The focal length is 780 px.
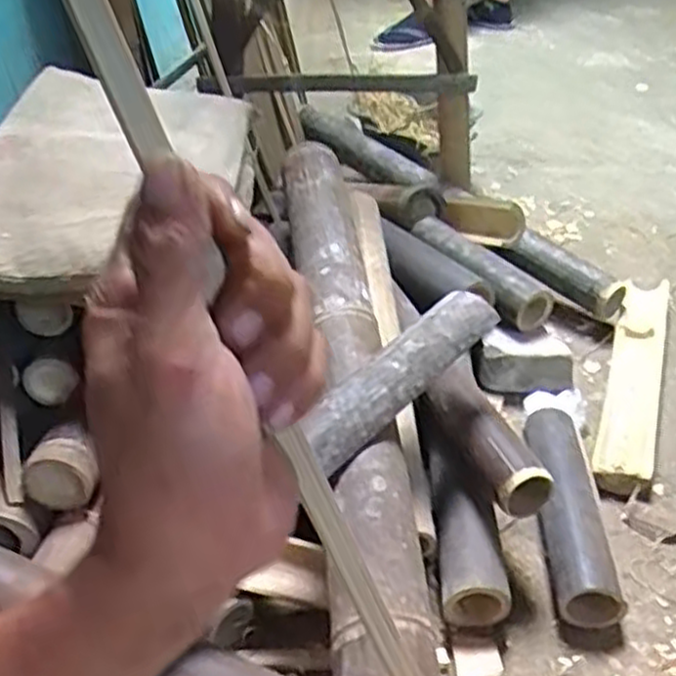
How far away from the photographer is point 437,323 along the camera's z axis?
782 mm

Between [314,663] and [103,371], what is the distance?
0.577 meters

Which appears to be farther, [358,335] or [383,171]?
[383,171]

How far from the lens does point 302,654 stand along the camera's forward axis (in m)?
0.738

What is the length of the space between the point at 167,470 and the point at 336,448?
1.570 ft

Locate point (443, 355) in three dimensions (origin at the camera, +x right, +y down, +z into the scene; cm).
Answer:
(10.3, 1.7, 76.4)

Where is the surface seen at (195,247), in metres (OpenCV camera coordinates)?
(-0.042, -0.027, 0.234)

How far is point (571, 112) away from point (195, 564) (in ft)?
5.948

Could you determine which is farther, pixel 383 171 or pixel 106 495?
pixel 383 171

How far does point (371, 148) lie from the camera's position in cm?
135.8

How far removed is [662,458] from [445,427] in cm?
27.9

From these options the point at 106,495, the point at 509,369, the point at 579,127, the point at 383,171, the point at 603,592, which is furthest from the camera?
the point at 579,127

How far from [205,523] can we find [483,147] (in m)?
1.559

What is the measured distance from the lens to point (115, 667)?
241 millimetres

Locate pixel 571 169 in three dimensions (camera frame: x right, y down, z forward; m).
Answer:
(0.485, -0.349, 1.622)

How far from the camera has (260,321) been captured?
253 millimetres

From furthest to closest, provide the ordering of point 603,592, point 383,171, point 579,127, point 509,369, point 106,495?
point 579,127
point 383,171
point 509,369
point 603,592
point 106,495

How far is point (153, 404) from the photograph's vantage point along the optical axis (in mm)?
224

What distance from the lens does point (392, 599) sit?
24.04 inches

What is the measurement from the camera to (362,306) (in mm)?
859

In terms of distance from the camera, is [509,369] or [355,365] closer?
[355,365]

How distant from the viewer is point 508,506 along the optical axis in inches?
29.18

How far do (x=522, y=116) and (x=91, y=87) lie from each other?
1.107 m
